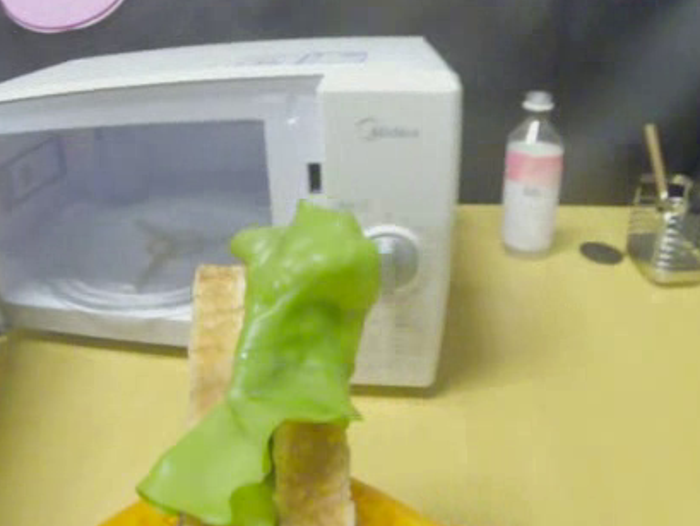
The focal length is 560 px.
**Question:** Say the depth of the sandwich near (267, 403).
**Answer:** 10.6 cm

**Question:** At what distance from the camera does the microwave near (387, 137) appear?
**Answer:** 30.8 cm

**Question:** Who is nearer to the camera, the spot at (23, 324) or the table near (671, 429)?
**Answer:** The table near (671, 429)

